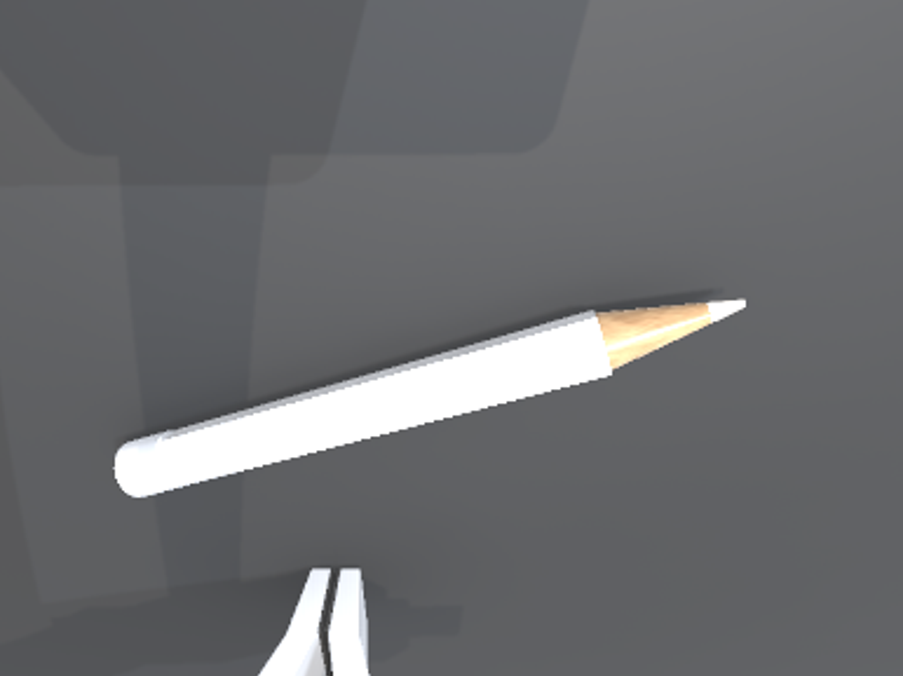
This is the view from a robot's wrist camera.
Input: Along the gripper's pointing direction, would the spot at 892,573 lie beyond a 2.2 centimeters advance?
Output: No.
Input: what is distance of the pencil to the camera
Output: 8.3 centimeters.
Input: how far up or down should you move the gripper, in its own frame, to line up on the pencil?
Output: 7.8 centimeters up.
Input: Can you confirm the pencil lies to the right of the end effector?
Output: Yes.
